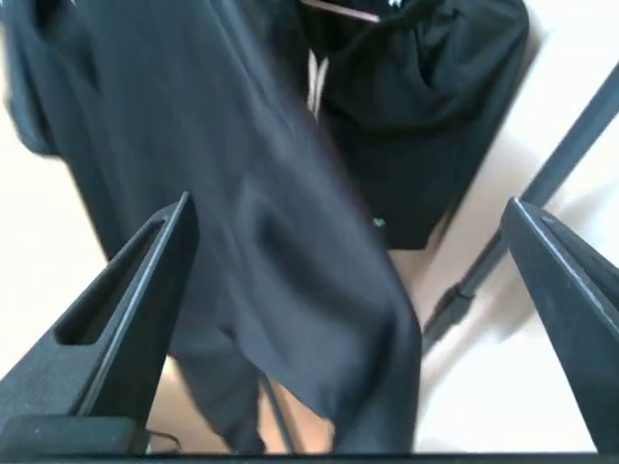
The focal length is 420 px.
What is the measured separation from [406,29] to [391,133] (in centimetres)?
15.0

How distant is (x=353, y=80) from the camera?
1.857 feet

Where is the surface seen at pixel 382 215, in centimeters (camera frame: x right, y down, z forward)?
(11.8, -2.6, 67.4)

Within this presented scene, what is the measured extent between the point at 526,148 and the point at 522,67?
9.5 cm

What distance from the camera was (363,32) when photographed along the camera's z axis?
493 millimetres

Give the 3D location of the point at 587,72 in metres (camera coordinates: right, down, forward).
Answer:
(0.278, -0.160, 0.405)

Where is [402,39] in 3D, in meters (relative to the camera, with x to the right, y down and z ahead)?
(0.114, -0.236, 0.504)

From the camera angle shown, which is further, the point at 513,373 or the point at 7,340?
the point at 7,340

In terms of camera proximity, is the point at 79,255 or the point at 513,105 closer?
the point at 513,105

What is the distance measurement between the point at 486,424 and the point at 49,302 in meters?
1.184

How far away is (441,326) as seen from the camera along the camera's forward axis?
46.3 centimetres

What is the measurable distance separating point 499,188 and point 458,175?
6.4 centimetres

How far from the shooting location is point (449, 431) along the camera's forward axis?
88.7 cm

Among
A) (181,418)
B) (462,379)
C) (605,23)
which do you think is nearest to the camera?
(605,23)

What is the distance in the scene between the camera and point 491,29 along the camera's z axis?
0.463 meters

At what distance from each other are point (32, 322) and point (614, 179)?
1.354 metres

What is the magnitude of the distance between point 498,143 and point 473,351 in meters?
0.387

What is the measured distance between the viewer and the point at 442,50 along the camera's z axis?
50.4 centimetres

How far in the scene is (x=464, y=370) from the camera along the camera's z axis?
778 mm

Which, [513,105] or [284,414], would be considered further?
[284,414]

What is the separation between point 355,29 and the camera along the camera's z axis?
527 mm

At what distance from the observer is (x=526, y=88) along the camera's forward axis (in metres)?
0.475

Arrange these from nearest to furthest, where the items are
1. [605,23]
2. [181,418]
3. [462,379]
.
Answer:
[605,23]
[462,379]
[181,418]
